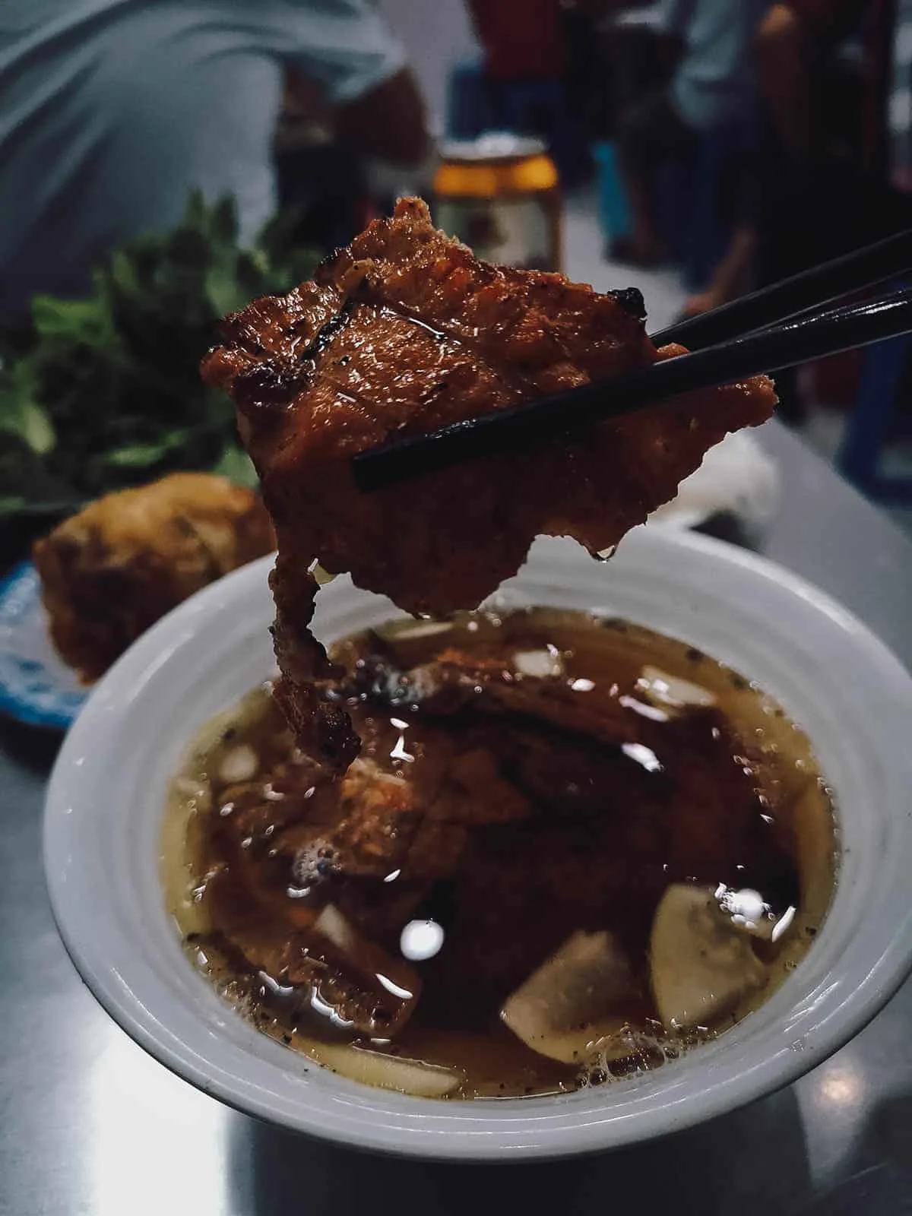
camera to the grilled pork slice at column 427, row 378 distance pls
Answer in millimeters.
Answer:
176
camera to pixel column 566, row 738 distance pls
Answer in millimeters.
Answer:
228
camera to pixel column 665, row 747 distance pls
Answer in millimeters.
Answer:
226
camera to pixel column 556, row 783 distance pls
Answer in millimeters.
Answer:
222
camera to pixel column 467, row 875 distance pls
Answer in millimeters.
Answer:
210
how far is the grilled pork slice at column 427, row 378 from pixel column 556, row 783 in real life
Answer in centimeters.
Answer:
8.0
